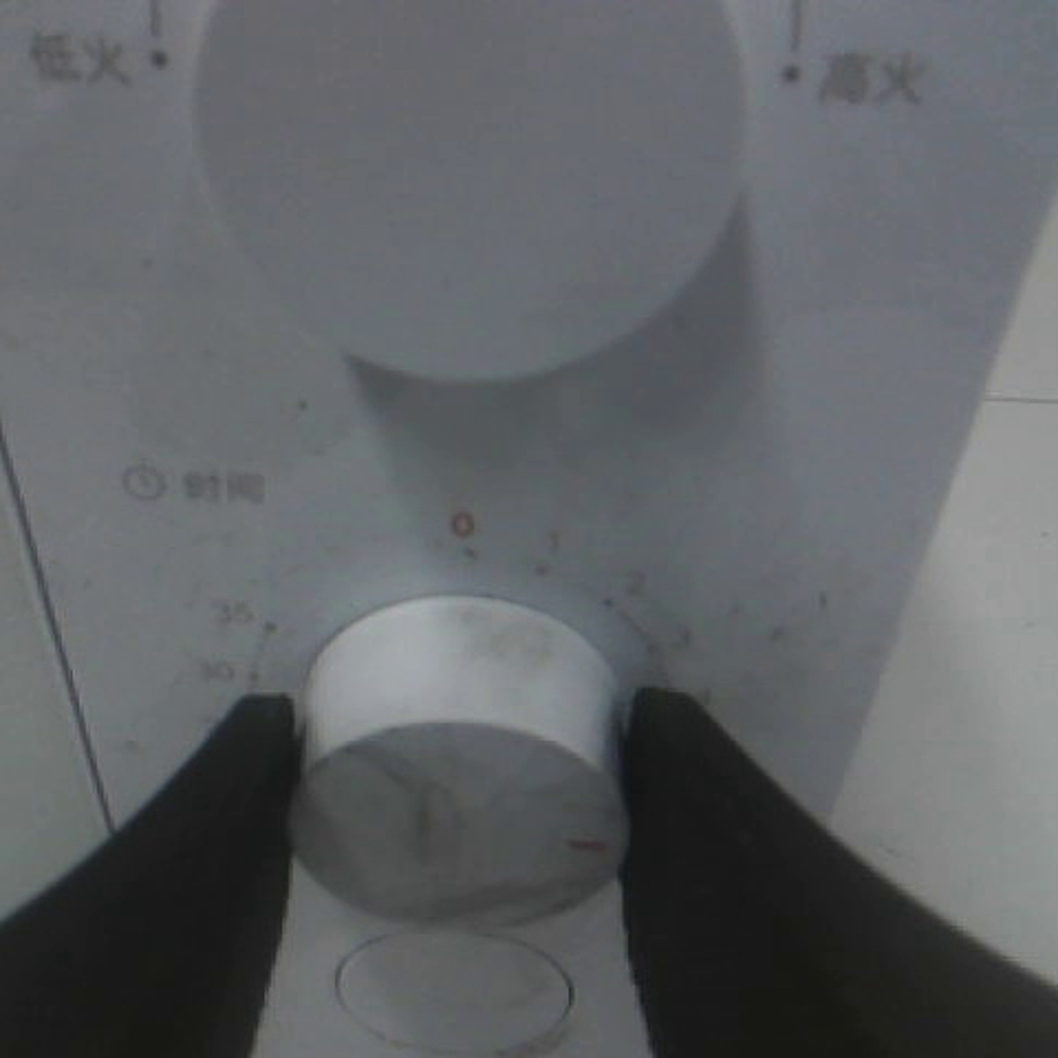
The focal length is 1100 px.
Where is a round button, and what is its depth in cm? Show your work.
Pixel: (450, 986)
Edges: (336, 992), (574, 992)
Span in pixels = 574 - 336 = 238 px
True span ≈ 3.6 cm
Distance = focal length · true span / span in pixels = 1100 · 3.6 / 238 = 16.6 cm
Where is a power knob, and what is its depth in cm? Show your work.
Pixel: (470, 175)
Edges: (217, 191), (737, 191)
Span in pixels = 737 - 217 = 520 px
True span ≈ 3.5 cm
Distance = focal length · true span / span in pixels = 1100 · 3.5 / 520 = 7.4 cm
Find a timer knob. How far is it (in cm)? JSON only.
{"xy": [450, 772], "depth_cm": 11.0}
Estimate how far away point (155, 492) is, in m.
0.112
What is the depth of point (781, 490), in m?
0.108
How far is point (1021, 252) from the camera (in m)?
0.092
